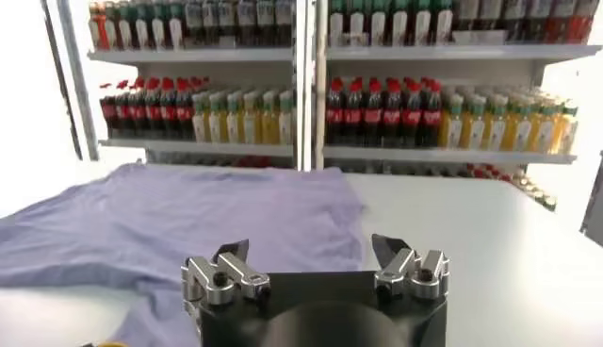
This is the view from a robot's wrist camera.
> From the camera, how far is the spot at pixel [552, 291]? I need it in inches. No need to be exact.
I'd say 11 in.
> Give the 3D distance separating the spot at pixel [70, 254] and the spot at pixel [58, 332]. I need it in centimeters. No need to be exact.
Somewhere around 11 cm.
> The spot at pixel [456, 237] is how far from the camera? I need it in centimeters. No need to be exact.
About 34 cm from the camera.
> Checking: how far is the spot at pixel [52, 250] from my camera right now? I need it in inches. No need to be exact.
Close to 13 in.
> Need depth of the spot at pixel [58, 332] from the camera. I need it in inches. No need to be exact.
About 9 in from the camera.
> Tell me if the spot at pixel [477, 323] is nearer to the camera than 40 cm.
Yes
